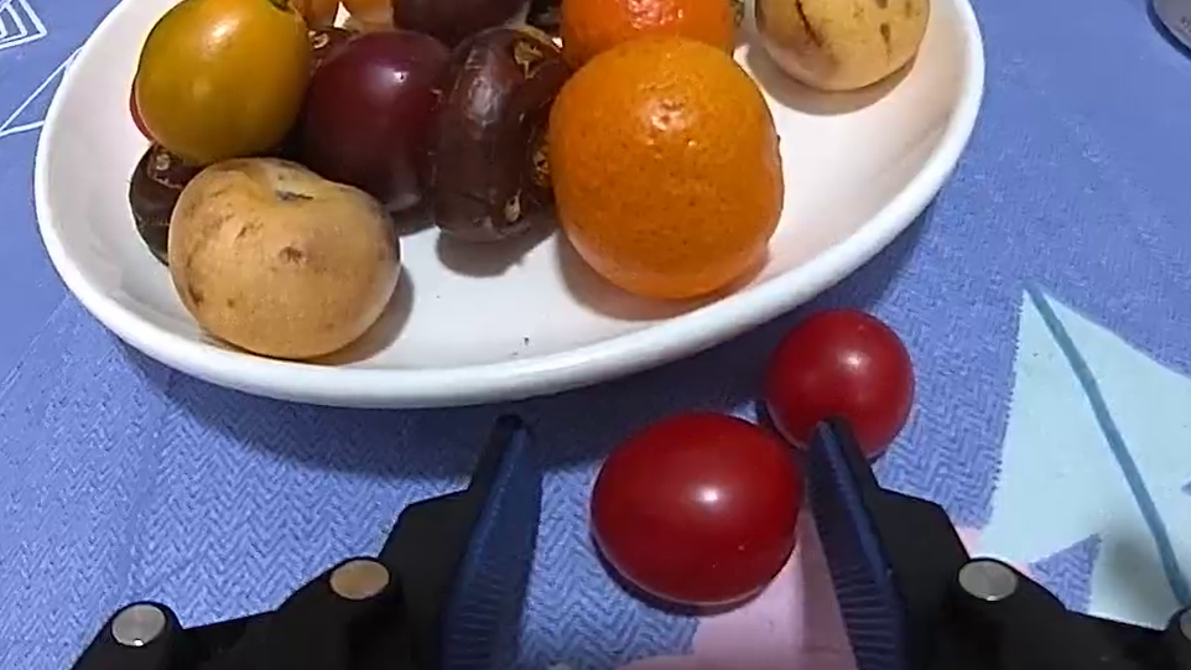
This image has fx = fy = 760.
From the lens, the red tomato seen at (698, 497) is about 10.6 centimeters away.
The white oval plate seen at (513, 318) lies at roughly 14.8 centimeters from the camera.
The red tomato seen at (698, 497) is roughly 3.1 centimeters across.
